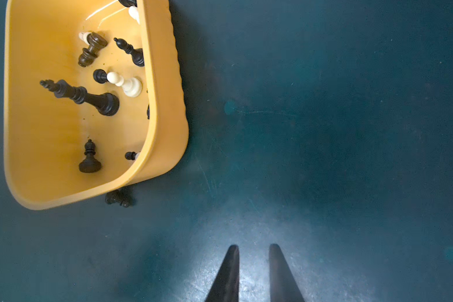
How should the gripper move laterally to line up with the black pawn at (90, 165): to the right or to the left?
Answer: left
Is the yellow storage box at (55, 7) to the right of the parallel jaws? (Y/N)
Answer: N
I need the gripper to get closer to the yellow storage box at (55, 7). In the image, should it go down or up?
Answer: up
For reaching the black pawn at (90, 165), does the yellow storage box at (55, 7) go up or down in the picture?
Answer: down
